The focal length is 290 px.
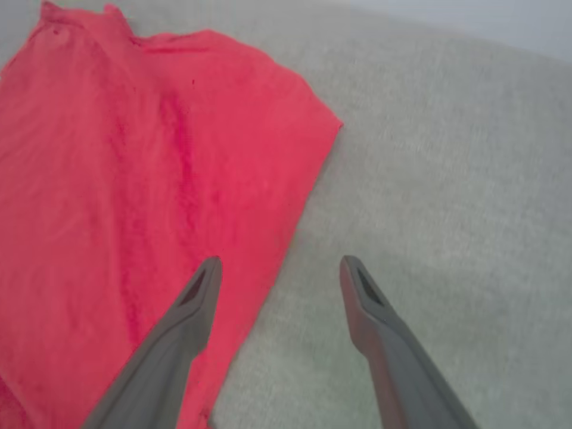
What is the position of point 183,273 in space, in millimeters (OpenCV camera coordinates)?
(-69, 40, 198)

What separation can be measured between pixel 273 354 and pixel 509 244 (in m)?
0.17

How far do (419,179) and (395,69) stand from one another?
10.6 centimetres

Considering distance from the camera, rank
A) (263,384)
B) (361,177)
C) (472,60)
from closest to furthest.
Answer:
(263,384) < (361,177) < (472,60)

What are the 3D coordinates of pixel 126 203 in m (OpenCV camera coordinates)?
(-0.120, -0.008, 0.218)

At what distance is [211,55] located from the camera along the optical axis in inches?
10.06

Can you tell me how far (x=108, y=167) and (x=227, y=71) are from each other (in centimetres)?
12.6

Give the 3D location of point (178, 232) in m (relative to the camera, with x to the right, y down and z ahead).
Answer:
(-0.077, 0.013, 0.208)

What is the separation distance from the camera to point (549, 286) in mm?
185

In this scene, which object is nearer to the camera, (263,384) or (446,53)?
(263,384)

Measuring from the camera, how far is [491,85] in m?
0.24

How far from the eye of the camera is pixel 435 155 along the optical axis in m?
0.22

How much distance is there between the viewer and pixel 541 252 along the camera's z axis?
0.19 meters

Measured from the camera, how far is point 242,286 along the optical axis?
7.65 inches

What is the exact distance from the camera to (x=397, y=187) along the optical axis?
0.21 m

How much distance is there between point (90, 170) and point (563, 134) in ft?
1.21

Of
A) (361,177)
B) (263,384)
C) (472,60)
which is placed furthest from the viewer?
(472,60)

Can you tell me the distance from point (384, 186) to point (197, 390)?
0.18m

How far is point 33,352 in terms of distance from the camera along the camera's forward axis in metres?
0.19

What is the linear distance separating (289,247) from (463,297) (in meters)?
0.11

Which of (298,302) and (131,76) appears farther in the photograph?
(131,76)

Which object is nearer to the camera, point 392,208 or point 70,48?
point 392,208

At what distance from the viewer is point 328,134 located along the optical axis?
0.22 meters
